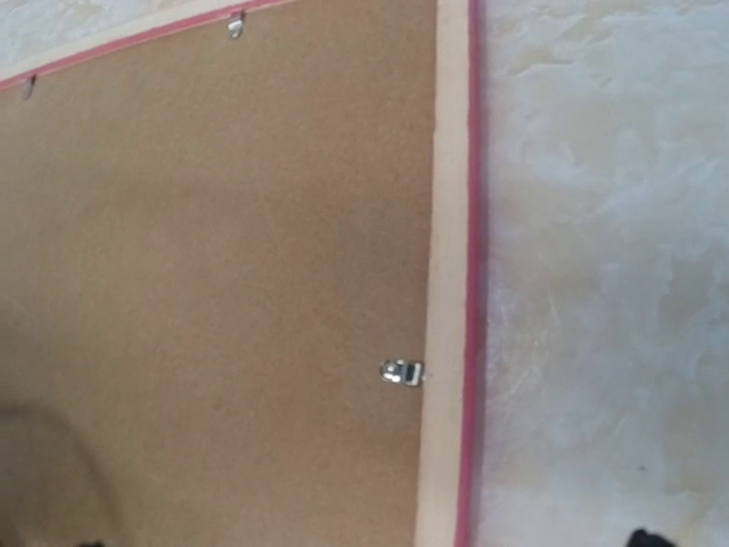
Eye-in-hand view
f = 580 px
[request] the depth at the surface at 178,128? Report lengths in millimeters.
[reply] 309
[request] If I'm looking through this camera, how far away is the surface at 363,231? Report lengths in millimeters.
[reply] 247
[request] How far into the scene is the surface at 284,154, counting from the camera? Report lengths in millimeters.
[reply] 276
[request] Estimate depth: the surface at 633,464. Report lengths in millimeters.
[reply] 183
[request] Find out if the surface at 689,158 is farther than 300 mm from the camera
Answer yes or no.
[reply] No
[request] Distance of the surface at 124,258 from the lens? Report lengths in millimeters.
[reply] 295
